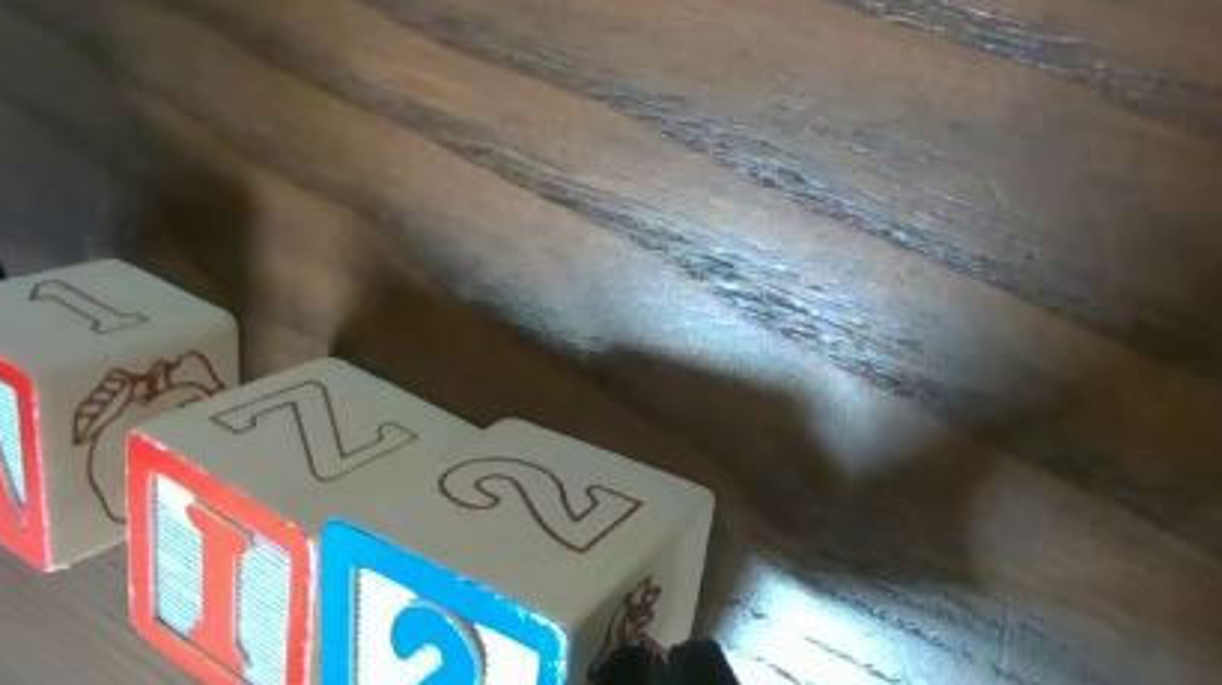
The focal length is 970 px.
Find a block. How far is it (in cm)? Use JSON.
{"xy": [55, 355], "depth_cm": 11.9}
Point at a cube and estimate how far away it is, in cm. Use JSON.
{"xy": [514, 564], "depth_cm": 9.1}
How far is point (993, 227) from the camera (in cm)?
8.6
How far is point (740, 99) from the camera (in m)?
0.094
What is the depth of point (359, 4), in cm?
11.3
